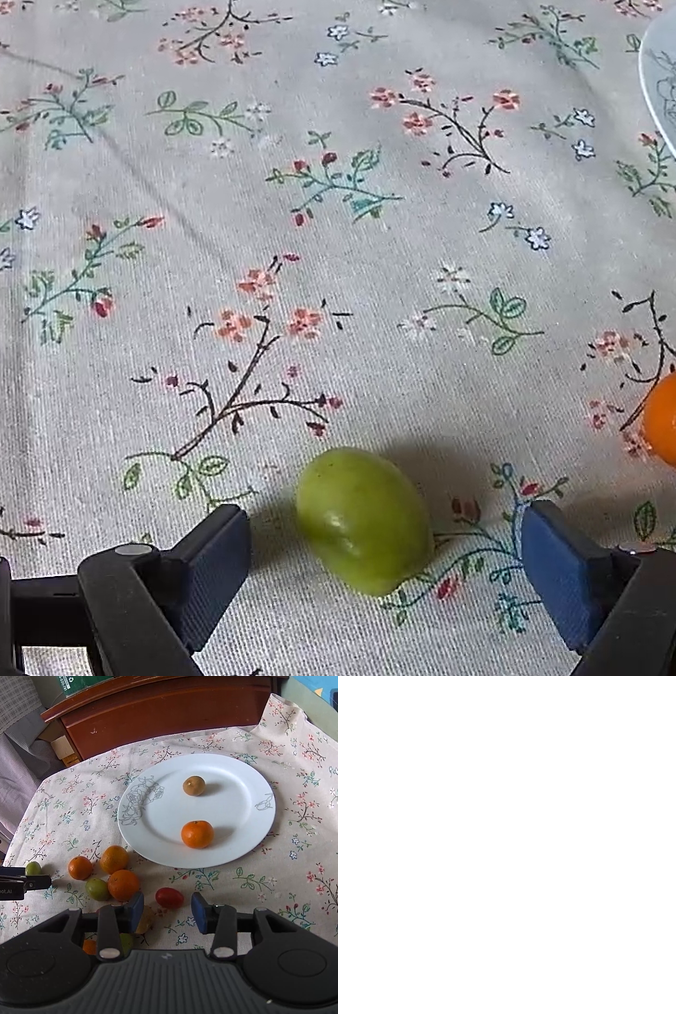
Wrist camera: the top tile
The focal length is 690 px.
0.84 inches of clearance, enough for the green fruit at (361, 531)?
No.
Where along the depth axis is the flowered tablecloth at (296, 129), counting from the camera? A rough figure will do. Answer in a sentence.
I'd say 9 inches.
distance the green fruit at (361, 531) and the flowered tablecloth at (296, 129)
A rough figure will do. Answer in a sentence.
I get 6 inches.
